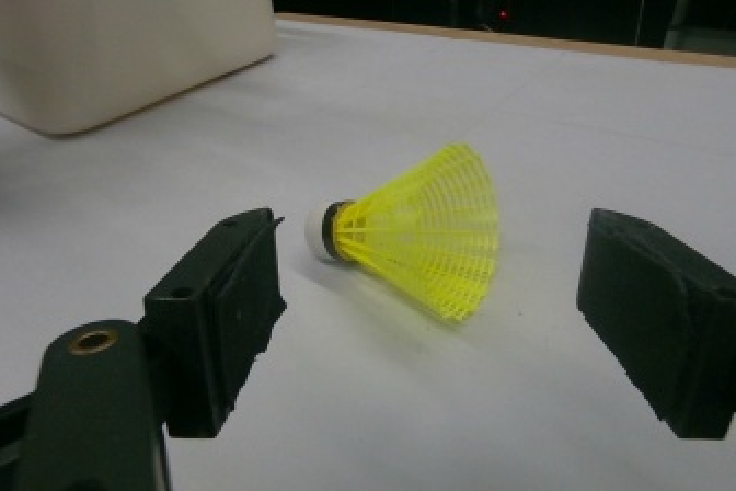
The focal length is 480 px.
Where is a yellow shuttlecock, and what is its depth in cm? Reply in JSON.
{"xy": [421, 231], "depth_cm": 18.9}
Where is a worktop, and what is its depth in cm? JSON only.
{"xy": [629, 130], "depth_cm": 29.9}
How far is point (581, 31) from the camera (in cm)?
151.6
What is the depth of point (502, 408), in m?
0.151
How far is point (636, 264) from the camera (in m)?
0.084
